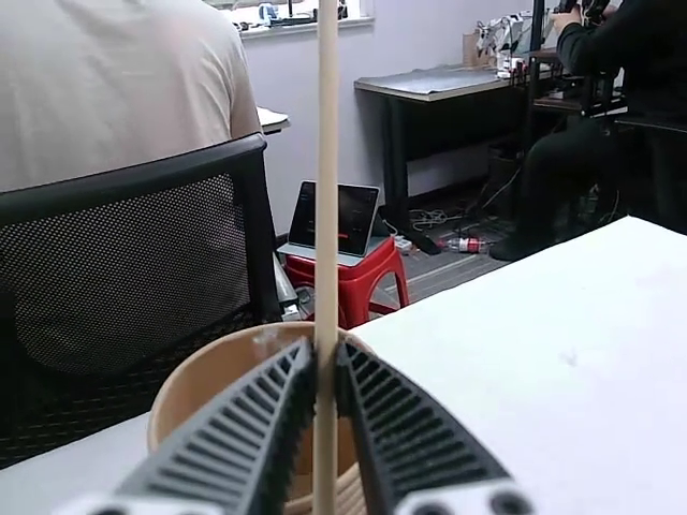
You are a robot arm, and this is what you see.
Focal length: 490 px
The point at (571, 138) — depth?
160.5 centimetres
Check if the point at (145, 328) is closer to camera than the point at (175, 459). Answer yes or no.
No
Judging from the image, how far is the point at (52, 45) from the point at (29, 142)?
10.0 centimetres
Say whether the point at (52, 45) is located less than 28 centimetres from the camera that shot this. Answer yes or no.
No
